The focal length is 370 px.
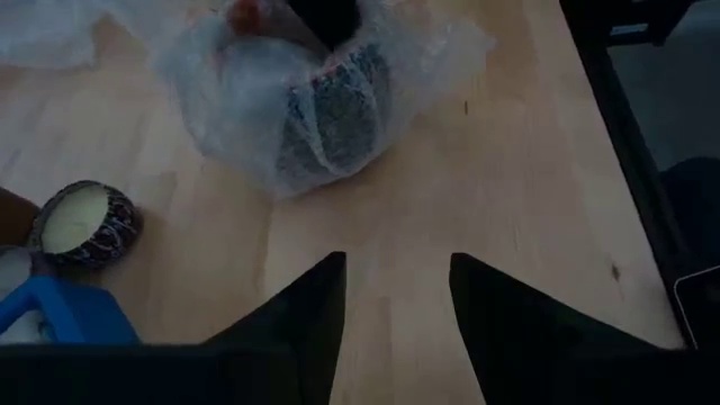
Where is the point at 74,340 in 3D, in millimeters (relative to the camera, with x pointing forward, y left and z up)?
(198, 159, -74)

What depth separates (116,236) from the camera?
256mm

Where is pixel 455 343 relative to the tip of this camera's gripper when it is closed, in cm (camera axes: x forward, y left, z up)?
(10.6, -4.5, -6.3)

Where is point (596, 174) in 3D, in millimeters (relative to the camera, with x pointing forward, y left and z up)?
(250, -162, 21)

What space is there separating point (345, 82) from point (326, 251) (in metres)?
0.115

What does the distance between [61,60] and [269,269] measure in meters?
0.373

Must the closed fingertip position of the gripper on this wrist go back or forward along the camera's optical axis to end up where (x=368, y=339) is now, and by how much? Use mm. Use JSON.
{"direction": "forward", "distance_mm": 114}

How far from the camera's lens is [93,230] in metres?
0.247

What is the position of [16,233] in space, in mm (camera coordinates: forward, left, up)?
(286, 275, -22)

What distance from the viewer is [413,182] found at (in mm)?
268

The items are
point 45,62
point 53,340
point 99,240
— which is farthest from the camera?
point 45,62

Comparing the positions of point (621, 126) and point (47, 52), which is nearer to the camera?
point (621, 126)

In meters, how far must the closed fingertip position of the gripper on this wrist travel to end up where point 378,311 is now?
0.130

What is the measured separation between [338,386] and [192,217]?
0.549 ft

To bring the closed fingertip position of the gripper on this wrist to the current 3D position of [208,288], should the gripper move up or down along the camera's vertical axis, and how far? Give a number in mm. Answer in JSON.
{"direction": "down", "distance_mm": 39}

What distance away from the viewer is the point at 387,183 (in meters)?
0.271

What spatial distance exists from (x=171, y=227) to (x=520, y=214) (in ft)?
0.846

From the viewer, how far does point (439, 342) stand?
0.218 meters

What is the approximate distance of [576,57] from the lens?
0.970 feet

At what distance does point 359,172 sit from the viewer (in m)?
0.279

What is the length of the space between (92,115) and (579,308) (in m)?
0.445

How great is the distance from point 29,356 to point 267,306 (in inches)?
1.55

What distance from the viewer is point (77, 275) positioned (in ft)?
0.889

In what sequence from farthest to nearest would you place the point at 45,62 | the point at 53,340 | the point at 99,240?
the point at 45,62 > the point at 99,240 > the point at 53,340

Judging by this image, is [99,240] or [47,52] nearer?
[99,240]

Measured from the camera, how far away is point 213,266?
26.2 centimetres

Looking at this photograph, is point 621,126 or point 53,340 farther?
point 621,126
